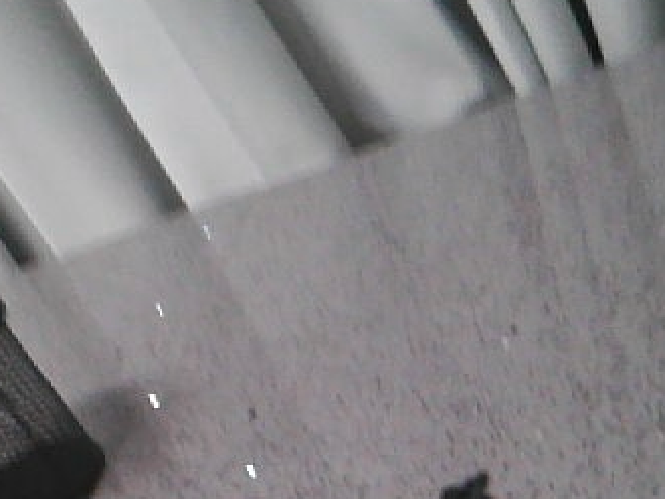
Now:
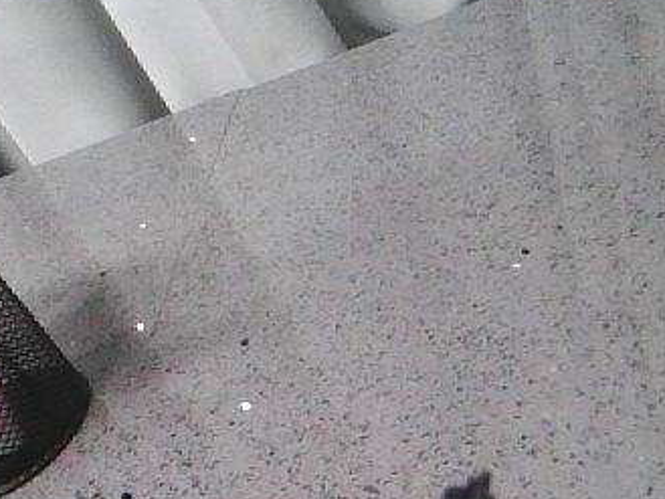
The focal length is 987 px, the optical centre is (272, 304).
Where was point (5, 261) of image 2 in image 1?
[27, 339]
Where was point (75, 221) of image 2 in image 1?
[94, 304]
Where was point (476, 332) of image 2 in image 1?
[466, 400]
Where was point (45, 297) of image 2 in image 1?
[63, 374]
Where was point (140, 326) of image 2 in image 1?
[153, 399]
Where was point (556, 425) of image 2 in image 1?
[540, 484]
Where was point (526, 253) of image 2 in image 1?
[514, 330]
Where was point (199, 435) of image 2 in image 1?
[205, 497]
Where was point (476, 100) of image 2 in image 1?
[471, 195]
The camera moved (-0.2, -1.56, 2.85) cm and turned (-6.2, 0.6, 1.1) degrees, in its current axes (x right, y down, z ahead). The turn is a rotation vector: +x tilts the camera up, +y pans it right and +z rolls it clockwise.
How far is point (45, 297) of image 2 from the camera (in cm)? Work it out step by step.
In image 1: (63, 374)
Lens distortion: small
Corrected for the turn = (63, 374) rotated by (6.2, -0.6, -1.1) degrees = (53, 271)
Disparity in y = 271 - 297 = -26 px
Pixels from centre = 271 - 304 = -33 px
Depth = (focal length · move down - pixels from centre · move ahead) / disparity = (987 · (-1.56) - (-33) · 2.85) / (-26) = (-1539.72 - (-94.05)) / (-26) = -1445.67 / (-26) = 55.6 cm
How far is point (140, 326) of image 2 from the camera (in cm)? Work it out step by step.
In image 1: (153, 399)
Lens distortion: small
Corrected for the turn = (153, 399) rotated by (6.2, -0.6, -1.1) degrees = (144, 294)
Disparity in y = 294 - 326 = -32 px
Pixels from centre = 294 - 304 = -10 px
Depth = (focal length · move down - pixels from centre · move ahead) / disparity = (987 · (-1.56) - (-10) · 2.85) / (-32) = (-1539.72 - (-28.5)) / (-32) = -1511.22 / (-32) = 47.2 cm
